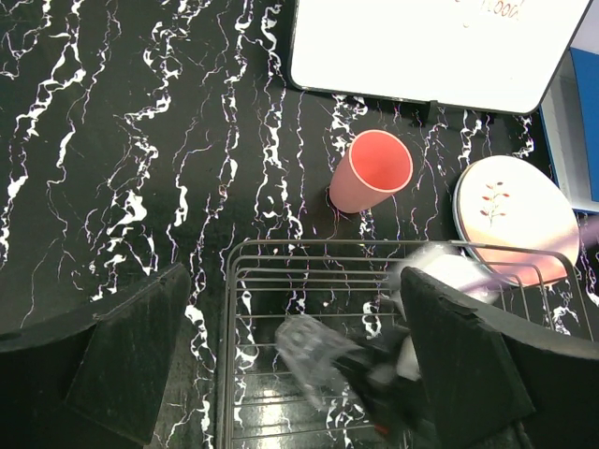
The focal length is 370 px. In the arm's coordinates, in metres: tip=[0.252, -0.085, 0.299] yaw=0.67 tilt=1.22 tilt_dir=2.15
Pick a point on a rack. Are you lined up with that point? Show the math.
Rack: pixel (329, 280)
Spot straight below the gripper: (231, 327)
Offset right in the picture ≈ 0.119 m
Offset up in the picture ≈ 0.063 m
Picture right, in the arm's axes = (cos(yaw), sin(yaw)) = (cos(0.67), sin(0.67)) = (0.784, 0.621)
Picture up, in the arm's axes = (-sin(yaw), cos(yaw)) = (-0.621, 0.784)
Move = offset right × picture right + offset up × picture up = 0.119 × (0.784, 0.621) + 0.063 × (-0.621, 0.784) = (0.054, 0.123) m
Goal = tip + move = (0.252, -0.085) + (0.054, 0.123) = (0.306, 0.038) m
Length of the move = √(0.054² + 0.123²) = 0.134 m
Lined up (within 0.02 m)? 0.134 ≥ 0.02, so no
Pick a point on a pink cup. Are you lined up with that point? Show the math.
Pink cup: pixel (375, 168)
Spot straight below the gripper: (231, 327)
Offset right in the picture ≈ 0.161 m
Offset up in the picture ≈ 0.197 m
Picture right, in the arm's axes = (cos(yaw), sin(yaw)) = (cos(0.67), sin(0.67)) = (0.784, 0.621)
Picture up, in the arm's axes = (-sin(yaw), cos(yaw)) = (-0.621, 0.784)
Move = offset right × picture right + offset up × picture up = 0.161 × (0.784, 0.621) + 0.197 × (-0.621, 0.784) = (0.004, 0.254) m
Goal = tip + move = (0.252, -0.085) + (0.004, 0.254) = (0.256, 0.169) m
Length of the move = √(0.004² + 0.254²) = 0.254 m
Lined up (within 0.02 m)? 0.254 ≥ 0.02, so no
